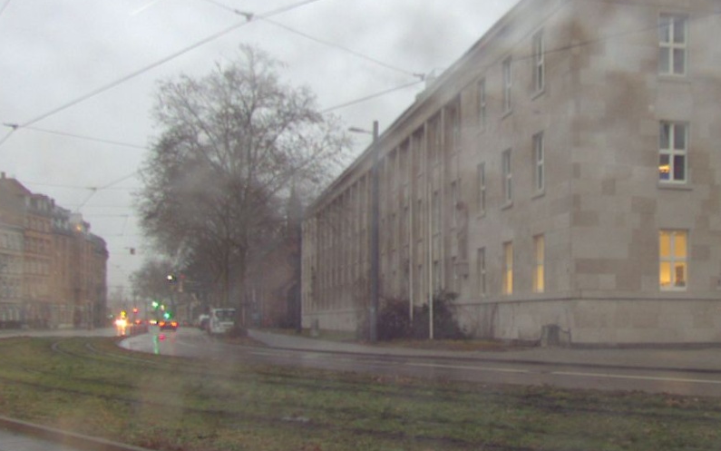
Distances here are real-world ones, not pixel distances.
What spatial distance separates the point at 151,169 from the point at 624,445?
53862mm

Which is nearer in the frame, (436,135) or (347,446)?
(347,446)

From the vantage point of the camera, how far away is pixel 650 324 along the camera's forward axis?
28946mm

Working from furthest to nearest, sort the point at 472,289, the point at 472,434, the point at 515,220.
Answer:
the point at 472,289 > the point at 515,220 > the point at 472,434

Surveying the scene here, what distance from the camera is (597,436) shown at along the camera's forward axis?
31.3ft

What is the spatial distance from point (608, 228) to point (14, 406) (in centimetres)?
2016

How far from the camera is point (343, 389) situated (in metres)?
17.0

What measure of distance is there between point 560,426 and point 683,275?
78.9ft

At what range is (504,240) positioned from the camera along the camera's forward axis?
3524 cm

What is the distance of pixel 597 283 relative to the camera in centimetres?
2879

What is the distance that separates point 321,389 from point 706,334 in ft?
56.8

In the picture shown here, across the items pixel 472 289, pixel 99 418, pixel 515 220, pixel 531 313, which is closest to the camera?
pixel 99 418

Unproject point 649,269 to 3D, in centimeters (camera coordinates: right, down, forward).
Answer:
(951, 138, 2915)

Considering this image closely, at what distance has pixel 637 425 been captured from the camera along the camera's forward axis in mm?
11014

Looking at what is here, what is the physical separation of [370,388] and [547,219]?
15.7 metres

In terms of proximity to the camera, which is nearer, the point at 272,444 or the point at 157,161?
the point at 272,444

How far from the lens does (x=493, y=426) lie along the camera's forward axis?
36.5 ft

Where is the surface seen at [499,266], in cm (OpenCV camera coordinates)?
(558, 157, 3573)

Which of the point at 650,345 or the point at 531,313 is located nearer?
the point at 650,345

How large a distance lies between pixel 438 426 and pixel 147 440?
136 inches

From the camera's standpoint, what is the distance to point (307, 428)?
10828 millimetres

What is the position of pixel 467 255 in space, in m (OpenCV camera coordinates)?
(4.82, 1.30, 39.94)

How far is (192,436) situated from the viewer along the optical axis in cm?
985
